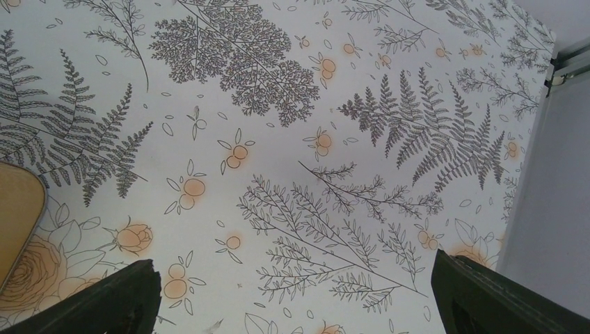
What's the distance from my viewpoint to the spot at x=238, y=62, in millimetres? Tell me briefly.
The spot at x=238, y=62 sits 210 millimetres from the camera.
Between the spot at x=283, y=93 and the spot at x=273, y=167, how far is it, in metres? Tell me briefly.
The real-world distance between the spot at x=273, y=167 and the spot at x=283, y=93 is approximately 0.055 metres.
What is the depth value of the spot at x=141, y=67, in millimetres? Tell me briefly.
Relative to the camera, the spot at x=141, y=67 sits at a depth of 192 millimetres.
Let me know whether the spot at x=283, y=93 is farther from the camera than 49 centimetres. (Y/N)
N.
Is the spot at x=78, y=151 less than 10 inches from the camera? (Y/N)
Y.
